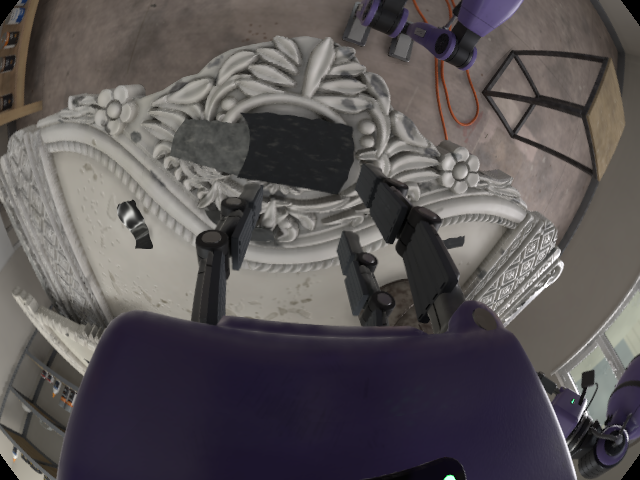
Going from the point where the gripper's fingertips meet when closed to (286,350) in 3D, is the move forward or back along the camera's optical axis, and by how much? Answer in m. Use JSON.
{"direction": "back", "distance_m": 0.117}

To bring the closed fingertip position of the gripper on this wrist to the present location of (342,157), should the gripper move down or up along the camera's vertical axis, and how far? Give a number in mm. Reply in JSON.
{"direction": "up", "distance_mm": 92}

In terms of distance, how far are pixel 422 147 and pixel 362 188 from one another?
8.31 inches

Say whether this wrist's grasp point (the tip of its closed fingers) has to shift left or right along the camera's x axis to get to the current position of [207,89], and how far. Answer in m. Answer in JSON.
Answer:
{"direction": "left", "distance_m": 0.131}

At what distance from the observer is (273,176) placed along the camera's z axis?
0.293 metres

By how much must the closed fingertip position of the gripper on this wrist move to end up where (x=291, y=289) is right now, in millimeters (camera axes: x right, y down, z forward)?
(-48, 112, 303)

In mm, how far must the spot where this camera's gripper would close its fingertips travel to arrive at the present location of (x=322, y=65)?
205

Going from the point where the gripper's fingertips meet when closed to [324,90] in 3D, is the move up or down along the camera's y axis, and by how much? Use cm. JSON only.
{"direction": "up", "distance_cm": 16.8}

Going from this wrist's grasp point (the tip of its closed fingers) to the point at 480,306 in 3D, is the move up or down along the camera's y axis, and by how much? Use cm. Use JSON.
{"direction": "down", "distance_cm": 3.1}

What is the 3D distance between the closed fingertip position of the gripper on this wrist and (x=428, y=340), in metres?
0.118

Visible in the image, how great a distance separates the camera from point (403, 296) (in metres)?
0.418

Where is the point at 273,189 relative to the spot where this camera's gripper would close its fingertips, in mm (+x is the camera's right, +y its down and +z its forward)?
(-55, -54, 160)

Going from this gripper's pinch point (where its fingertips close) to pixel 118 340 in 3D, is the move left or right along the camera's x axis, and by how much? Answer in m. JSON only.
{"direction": "left", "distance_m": 0.020}

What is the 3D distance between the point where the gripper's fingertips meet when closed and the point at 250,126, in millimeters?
184

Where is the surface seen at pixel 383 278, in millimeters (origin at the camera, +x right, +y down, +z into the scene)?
(127, 77, 450)

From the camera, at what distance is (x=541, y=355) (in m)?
1.404

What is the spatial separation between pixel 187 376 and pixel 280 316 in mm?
506

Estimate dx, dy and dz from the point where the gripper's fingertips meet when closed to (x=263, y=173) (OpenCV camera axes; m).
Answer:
(-0.066, -0.073, 0.144)

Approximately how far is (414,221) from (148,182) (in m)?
0.368

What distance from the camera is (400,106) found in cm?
87.9
